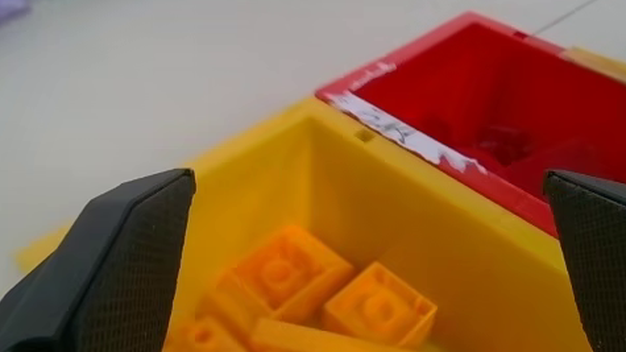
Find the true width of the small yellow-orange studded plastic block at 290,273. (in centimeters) 3.6 cm.
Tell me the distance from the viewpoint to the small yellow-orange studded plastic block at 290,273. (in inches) 8.4 in.
